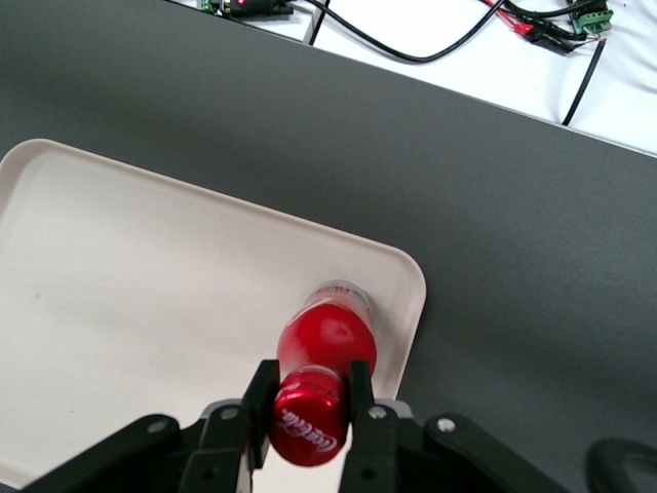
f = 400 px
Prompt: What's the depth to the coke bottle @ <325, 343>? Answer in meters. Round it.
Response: 0.16 m.

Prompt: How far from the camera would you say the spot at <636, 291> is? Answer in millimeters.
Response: 317 mm.

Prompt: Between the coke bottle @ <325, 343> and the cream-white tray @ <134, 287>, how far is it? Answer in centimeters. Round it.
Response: 24 cm.

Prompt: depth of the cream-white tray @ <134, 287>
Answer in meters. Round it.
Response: 0.33 m.

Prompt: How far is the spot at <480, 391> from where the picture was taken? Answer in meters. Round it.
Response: 0.31 m.

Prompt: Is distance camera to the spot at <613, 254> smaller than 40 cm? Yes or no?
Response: Yes.

